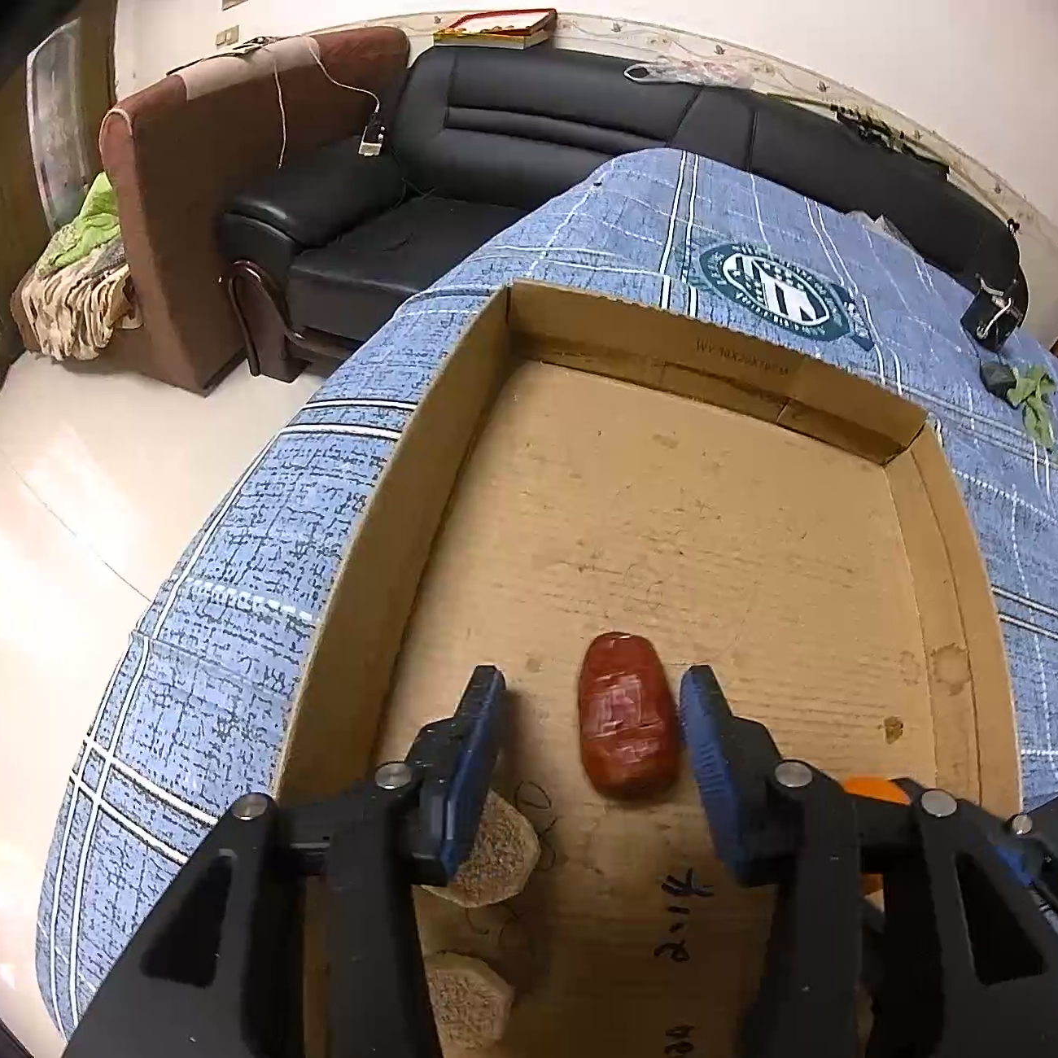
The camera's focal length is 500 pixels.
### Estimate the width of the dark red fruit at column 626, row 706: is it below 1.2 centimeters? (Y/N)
N

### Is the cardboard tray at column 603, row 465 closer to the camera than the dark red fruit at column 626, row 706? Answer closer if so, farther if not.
Farther

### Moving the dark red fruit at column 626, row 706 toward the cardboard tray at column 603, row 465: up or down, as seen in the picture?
Up

